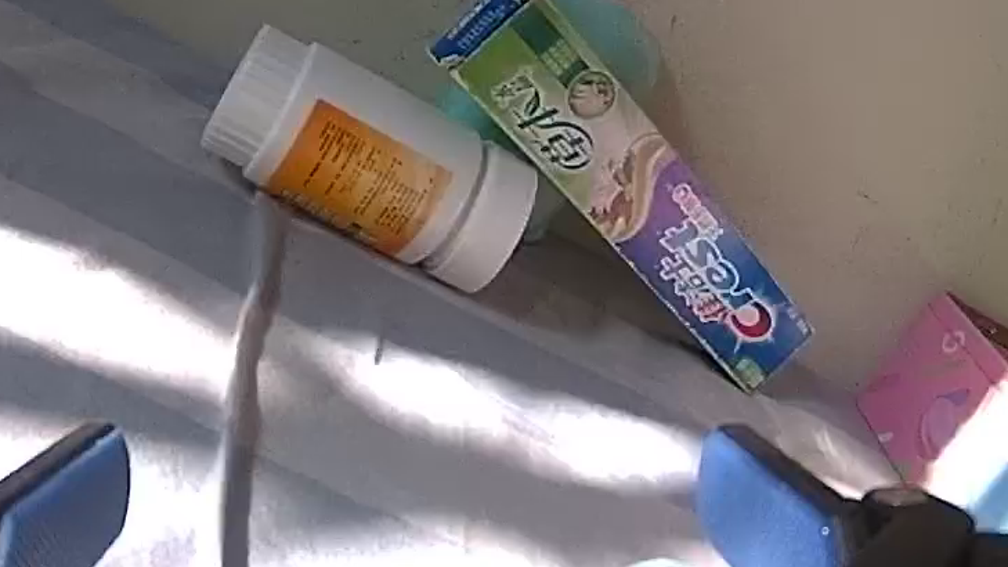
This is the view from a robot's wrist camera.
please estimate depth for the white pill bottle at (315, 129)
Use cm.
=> It's about 31 centimetres away.
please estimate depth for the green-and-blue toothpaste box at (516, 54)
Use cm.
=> It's about 32 centimetres away.
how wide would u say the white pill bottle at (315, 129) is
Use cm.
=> About 5 centimetres across.
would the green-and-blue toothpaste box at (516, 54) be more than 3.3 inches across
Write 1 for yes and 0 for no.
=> 0
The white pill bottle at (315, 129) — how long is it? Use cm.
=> Probably 10 centimetres.
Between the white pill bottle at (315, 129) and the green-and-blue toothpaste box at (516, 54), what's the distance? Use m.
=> I'd say 0.07 metres.
